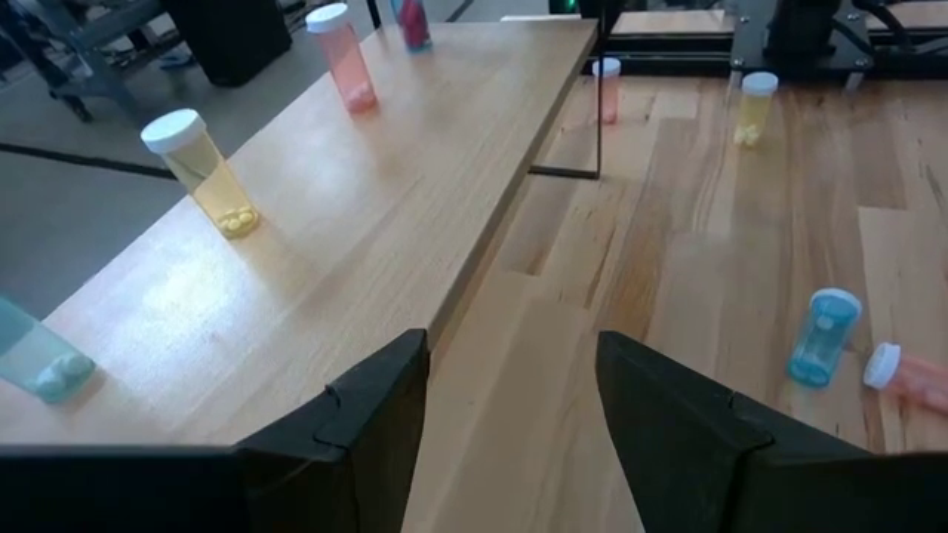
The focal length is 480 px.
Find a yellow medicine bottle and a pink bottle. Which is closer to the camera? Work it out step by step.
Yellow medicine bottle: at (175, 138), depth ≈ 21.3 cm
Pink bottle: at (899, 375), depth ≈ 26.8 cm
Depths: 21.3 < 26.8
Answer: yellow medicine bottle
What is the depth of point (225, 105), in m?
2.79
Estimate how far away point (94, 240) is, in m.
2.08
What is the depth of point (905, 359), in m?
0.27
